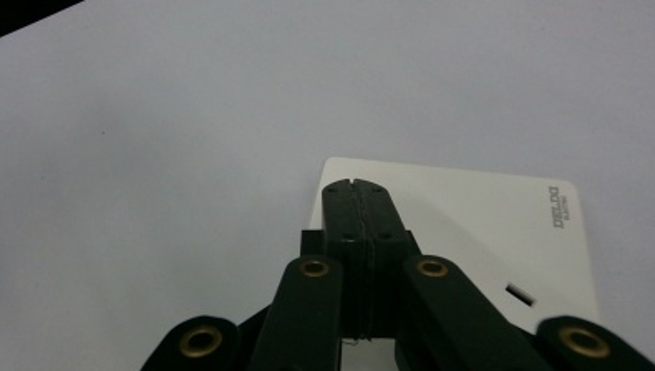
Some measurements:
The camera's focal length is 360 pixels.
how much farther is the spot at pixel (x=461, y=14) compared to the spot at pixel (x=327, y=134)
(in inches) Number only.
1.4

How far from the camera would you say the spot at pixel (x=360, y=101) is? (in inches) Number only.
7.1

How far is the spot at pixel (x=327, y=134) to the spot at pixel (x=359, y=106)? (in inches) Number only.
0.9

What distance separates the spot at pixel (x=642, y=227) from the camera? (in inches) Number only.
5.2

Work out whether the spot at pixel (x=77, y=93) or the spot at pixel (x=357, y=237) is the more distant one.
spot at pixel (x=77, y=93)

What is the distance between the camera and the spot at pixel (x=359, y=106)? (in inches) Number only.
7.0

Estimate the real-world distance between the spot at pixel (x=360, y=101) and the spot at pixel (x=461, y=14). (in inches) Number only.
3.4

